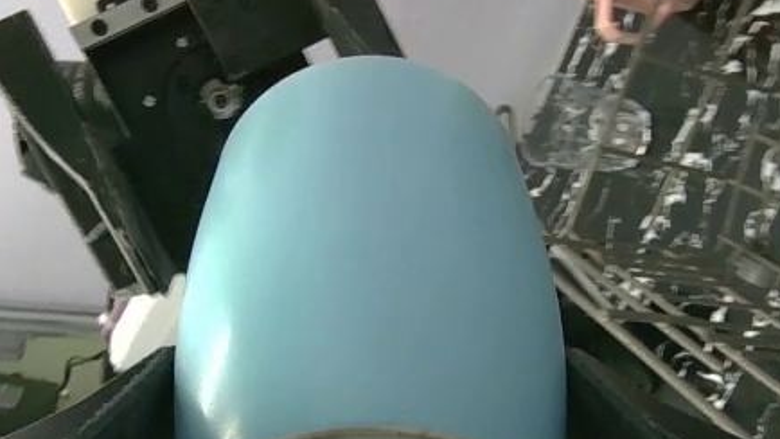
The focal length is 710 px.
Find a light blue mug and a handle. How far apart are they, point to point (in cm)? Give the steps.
Light blue mug: pixel (369, 344), depth ≈ 10.3 cm
Handle: pixel (610, 29), depth ≈ 56.0 cm
Offset in the image plane ≈ 27.4 cm
Depth offset = 56.0 - 10.3 = 45.7 cm
Straight-line distance = √(offset in the image plane² + depth offset²) = √(27.4² + 45.7²) = 53.3 cm
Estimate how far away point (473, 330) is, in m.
0.11
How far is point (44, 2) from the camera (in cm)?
66.1
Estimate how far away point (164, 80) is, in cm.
24.8
